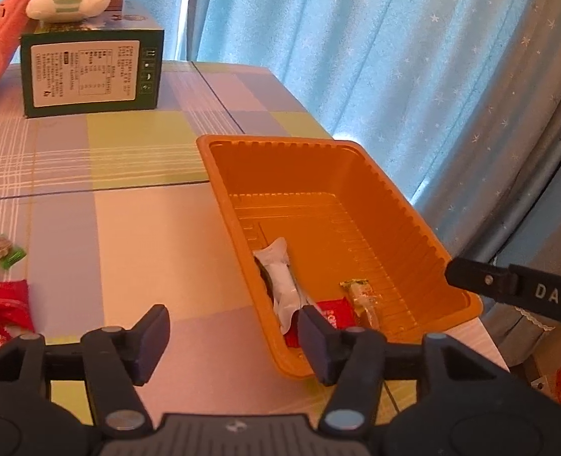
Prompt: How much larger is the depth of the orange tray at pixel (411, 211) than that of point (293, 386)? Use a full sentence.
Response: Along the optical axis, the orange tray at pixel (411, 211) is offset behind point (293, 386) by 0.109 meters.

Prompt: how far away is point (293, 386) from the orange tray at pixel (411, 211)
Use a full sentence.
Response: The vector from the orange tray at pixel (411, 211) to point (293, 386) has a length of 0.222 meters.

Prompt: I'd like the distance from the camera to point (469, 100). Use a full sentence.
Response: The depth of point (469, 100) is 0.899 meters.

Prompt: Which object, point (545, 207) or point (334, 280), has more distance to the camera? Use a full sentence.
Response: Of the two, point (545, 207) and point (334, 280), the farther is point (545, 207).

Prompt: How far away from the viewer does point (236, 104) sit? Use a full sentence.
Response: Point (236, 104) appears at a camera distance of 0.601 meters.

Prompt: How far does the camera sit from point (138, 178)? Use a full sentence.
Response: In this image, the depth of point (138, 178) is roughly 0.403 meters.

Prompt: From the camera, how far is point (496, 115)? Use a full sentence.
Response: Point (496, 115) has a depth from the camera of 1.004 meters.

